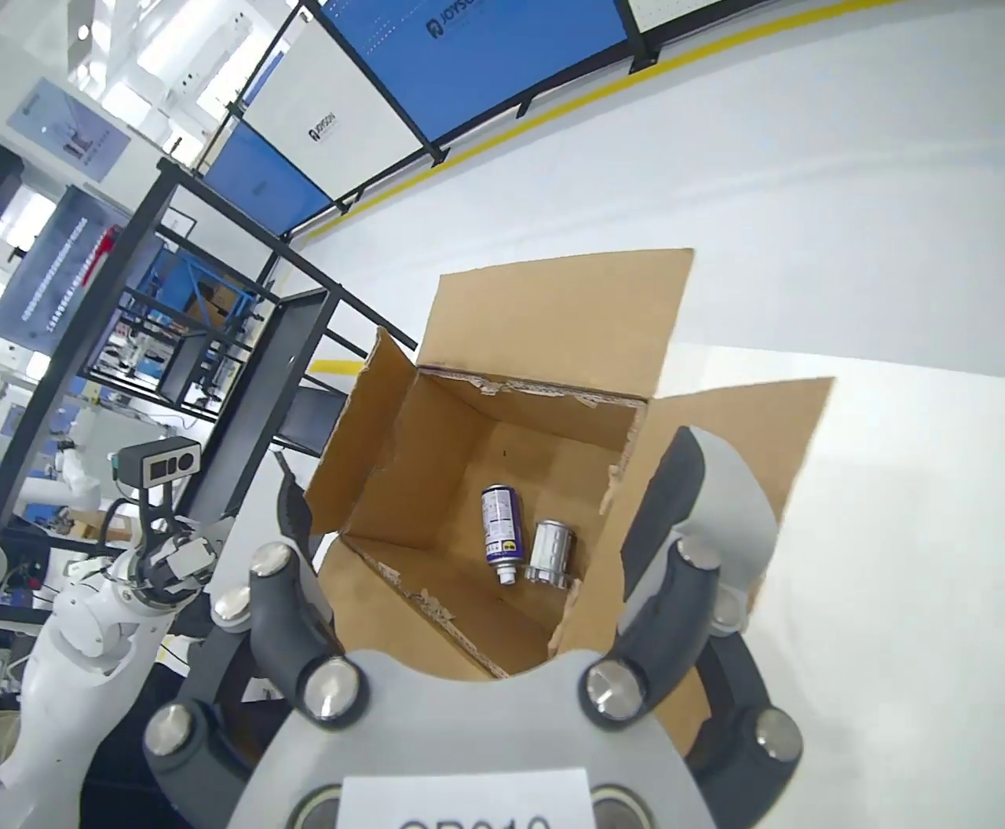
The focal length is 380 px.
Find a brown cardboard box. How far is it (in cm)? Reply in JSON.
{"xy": [535, 378], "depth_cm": 35.0}
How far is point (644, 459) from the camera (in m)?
0.261
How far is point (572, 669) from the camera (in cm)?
6.1
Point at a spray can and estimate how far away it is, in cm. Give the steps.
Location: (500, 510)
Edges: (498, 484), (507, 584)
Size in the image = √((507 − 498)² + (584 − 484)²) = 100 px
Physical size ≈ 11.3 cm
Distance = focal length × physical size / size in the image = 380 × 11.3 / 100 = 42.9 cm
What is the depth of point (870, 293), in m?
0.848
